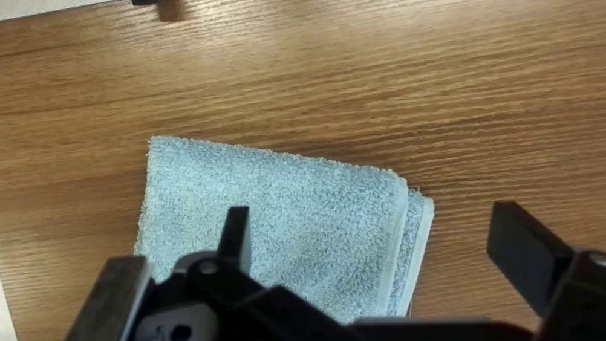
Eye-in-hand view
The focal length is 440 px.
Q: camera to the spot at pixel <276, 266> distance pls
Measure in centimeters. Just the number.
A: 26.3
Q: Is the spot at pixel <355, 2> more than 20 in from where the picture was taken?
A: No
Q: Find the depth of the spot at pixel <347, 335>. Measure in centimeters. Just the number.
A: 8.1
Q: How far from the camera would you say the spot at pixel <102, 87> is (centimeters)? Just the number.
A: 27.6
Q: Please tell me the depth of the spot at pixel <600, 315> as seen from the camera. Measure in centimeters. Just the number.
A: 8.5
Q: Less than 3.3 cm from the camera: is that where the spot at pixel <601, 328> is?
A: No
